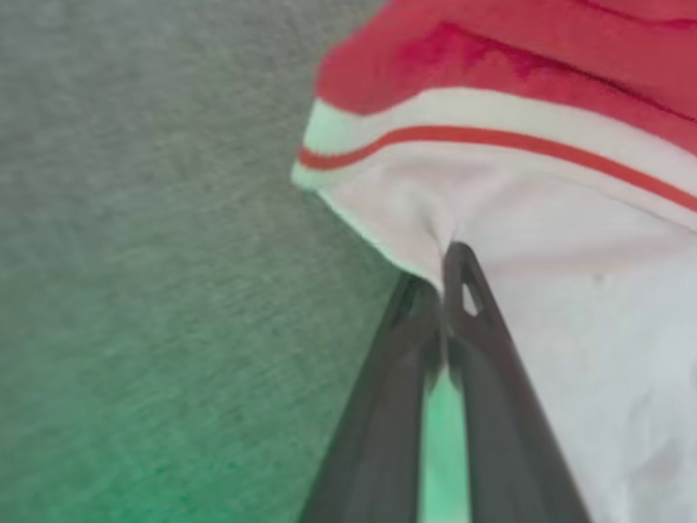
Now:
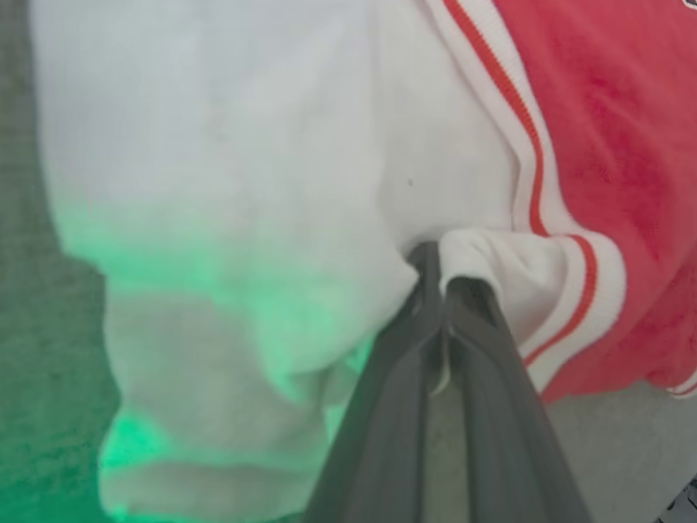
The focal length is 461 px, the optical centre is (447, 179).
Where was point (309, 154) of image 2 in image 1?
out of view
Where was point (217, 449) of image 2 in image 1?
out of view
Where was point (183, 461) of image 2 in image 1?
out of view
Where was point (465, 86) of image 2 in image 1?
out of view
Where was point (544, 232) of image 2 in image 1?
out of view
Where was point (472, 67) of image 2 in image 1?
out of view
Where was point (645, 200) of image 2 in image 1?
out of view
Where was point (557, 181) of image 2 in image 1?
out of view
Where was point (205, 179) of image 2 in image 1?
out of view
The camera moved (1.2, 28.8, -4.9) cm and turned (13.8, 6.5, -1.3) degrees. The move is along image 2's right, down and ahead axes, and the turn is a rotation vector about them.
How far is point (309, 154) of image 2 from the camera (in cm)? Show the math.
Match in image 1: out of view, so can't triangulate
Depth ≈ 8.4 cm
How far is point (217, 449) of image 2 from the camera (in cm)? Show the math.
Match in image 1: out of view, so can't triangulate
Depth ≈ 7.7 cm
